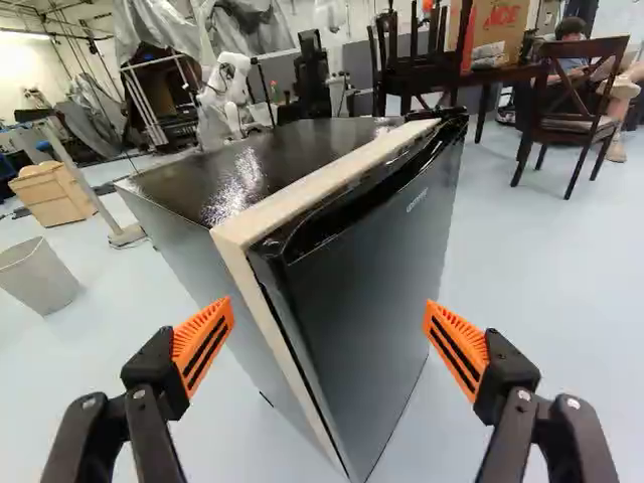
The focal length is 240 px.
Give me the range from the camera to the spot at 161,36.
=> Roughly 3.637 m.
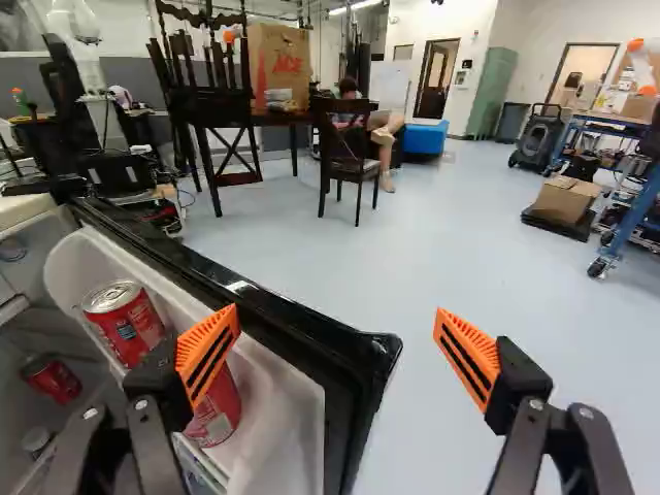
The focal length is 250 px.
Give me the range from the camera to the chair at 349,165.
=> Roughly 1.930 m.
